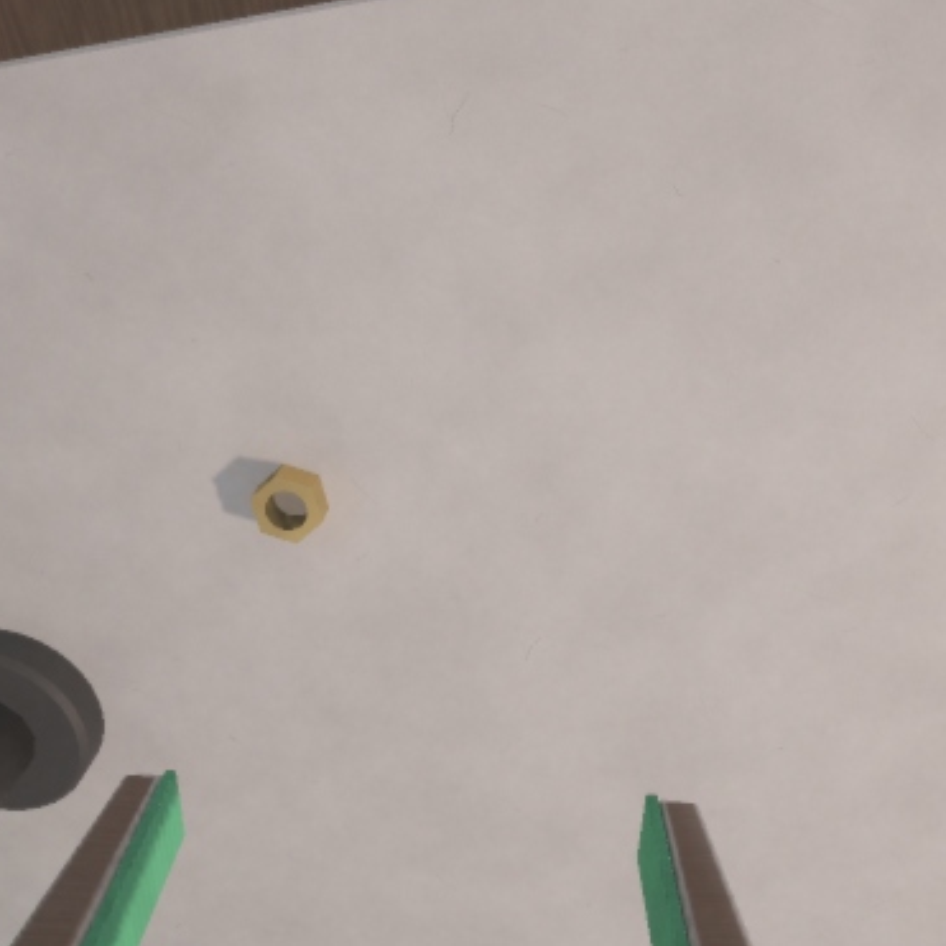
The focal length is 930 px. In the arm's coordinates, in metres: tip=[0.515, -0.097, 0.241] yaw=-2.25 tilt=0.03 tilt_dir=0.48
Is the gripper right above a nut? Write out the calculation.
Nut: at (276, 516)
Where the gripper would land: (480, 375)
Error right in the image ≈ -0.080 m
Error up in the image ≈ -0.060 m
Image right, in the arm's axes = (cos(yaw), sin(yaw)) = (cos(-2.25), sin(-2.25)) = (-0.628, -0.778)
Image up, in the arm's axes = (-sin(yaw), cos(yaw)) = (0.778, -0.628)
Move = error right × image right + error up × image up = -0.080 × (-0.628, -0.778) + (-0.060) × (0.778, -0.628) = (0.004, 0.100) m
Target = tip + move = (0.515, -0.097) + (0.004, 0.100) = (0.519, 0.003) m
Length of the move = √(0.004² + 0.100²) = 0.100 m
Lined up (within 0.02 m)? 0.100 ≥ 0.02, so no
